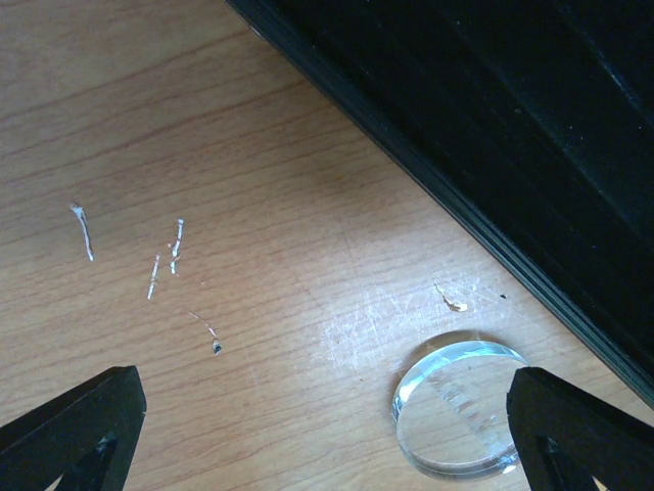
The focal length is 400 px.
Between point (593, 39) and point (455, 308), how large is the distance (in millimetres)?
95

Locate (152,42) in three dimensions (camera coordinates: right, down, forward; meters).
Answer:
(-0.049, -0.059, 0.114)

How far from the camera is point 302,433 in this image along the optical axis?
16.0 cm

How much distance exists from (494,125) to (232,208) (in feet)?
0.28

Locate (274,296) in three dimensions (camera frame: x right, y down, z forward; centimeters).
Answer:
(-1.7, 1.7, 14.1)

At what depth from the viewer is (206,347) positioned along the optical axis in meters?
0.15

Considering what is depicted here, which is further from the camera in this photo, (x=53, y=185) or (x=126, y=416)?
(x=53, y=185)

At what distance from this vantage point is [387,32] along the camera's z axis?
11.4cm

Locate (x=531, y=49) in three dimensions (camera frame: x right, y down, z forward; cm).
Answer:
(6.2, -5.9, 11.8)

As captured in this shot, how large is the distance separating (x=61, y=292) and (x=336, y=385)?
0.10m

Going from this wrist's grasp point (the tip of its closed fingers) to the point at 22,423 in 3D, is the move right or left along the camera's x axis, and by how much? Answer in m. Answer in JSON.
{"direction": "left", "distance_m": 0.050}

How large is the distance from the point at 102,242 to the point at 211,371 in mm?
60

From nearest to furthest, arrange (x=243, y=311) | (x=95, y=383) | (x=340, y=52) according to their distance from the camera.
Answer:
(x=95, y=383), (x=340, y=52), (x=243, y=311)

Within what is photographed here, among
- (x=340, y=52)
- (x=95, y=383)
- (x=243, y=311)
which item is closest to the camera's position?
(x=95, y=383)

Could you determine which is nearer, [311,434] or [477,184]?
[477,184]

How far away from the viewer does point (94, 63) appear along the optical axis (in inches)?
4.53

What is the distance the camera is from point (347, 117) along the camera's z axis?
0.12 m

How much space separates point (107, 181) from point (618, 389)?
0.21 meters

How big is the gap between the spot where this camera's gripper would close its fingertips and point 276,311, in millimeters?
52

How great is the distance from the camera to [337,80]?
11.3 cm

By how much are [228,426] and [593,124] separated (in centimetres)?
16.8

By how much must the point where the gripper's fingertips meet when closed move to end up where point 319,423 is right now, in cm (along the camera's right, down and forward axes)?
(-0.2, 3.6, 6.4)

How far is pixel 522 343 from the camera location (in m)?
0.15

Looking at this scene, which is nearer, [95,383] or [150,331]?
[95,383]

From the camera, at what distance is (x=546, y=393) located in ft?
0.26

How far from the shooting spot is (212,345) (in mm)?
146

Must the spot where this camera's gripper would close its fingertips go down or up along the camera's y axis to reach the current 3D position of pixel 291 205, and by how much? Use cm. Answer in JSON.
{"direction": "up", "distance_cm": 4.8}
